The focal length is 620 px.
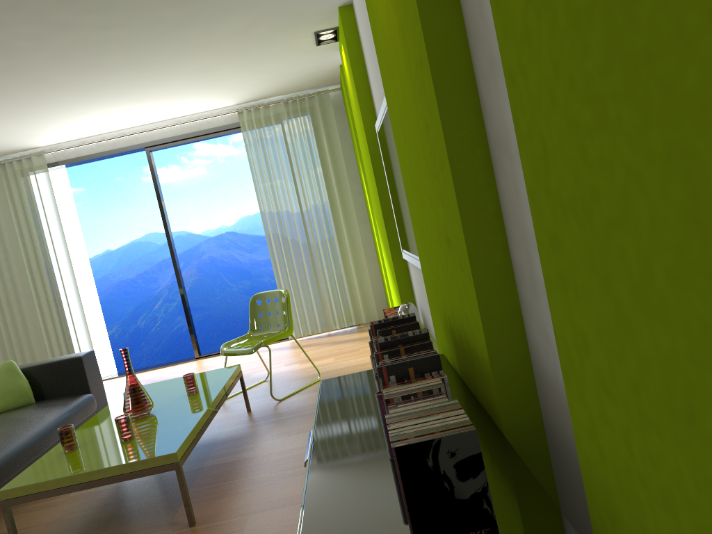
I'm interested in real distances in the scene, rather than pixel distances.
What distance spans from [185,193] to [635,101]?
42.4 feet

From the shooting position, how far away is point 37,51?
12.8 feet

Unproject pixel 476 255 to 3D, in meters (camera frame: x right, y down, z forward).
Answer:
(0.29, -0.03, 1.50)

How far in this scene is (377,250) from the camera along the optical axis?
636 centimetres

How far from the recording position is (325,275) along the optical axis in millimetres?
6815

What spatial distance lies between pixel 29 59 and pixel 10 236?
3.30 metres

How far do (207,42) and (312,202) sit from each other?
2.54m

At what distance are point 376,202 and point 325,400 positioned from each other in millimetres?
2789

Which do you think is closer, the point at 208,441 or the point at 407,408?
the point at 407,408

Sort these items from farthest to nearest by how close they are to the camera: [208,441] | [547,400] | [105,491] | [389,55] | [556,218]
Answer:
1. [208,441]
2. [105,491]
3. [389,55]
4. [547,400]
5. [556,218]

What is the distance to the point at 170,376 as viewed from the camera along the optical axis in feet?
20.8

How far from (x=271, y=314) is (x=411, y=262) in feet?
5.40

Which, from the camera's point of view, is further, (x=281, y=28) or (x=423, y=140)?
(x=281, y=28)

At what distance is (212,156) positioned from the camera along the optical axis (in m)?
12.9

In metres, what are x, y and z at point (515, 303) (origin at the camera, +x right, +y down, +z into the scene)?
(0.39, 0.09, 1.51)

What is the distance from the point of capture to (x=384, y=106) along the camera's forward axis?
10.9 feet

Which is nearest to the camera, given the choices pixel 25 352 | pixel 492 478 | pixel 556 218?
pixel 556 218

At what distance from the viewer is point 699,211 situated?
0.49 m

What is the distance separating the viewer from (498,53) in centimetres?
125

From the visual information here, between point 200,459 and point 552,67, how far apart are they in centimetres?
339

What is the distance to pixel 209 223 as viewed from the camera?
12.9m

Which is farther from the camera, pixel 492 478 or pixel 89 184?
pixel 89 184

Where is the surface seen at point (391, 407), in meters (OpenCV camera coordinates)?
(0.08, 0.31, 1.37)
